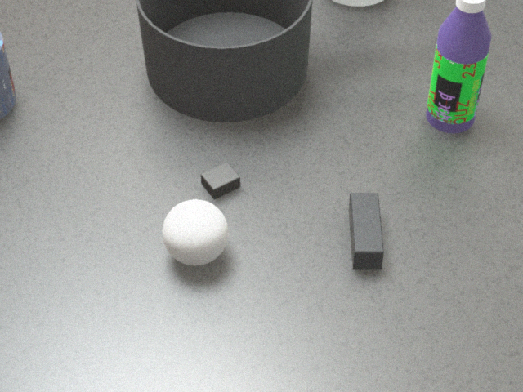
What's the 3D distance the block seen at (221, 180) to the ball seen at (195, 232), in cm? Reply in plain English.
That's roughly 11.5 cm.
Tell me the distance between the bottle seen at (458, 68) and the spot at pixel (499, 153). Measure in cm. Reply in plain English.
I get 11.8 cm.
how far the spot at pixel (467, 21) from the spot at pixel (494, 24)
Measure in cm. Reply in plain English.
It comes to 24.5 cm.
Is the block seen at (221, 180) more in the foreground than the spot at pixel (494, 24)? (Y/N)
Y
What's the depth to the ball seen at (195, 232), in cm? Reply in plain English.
Somewhere near 107.5 cm.
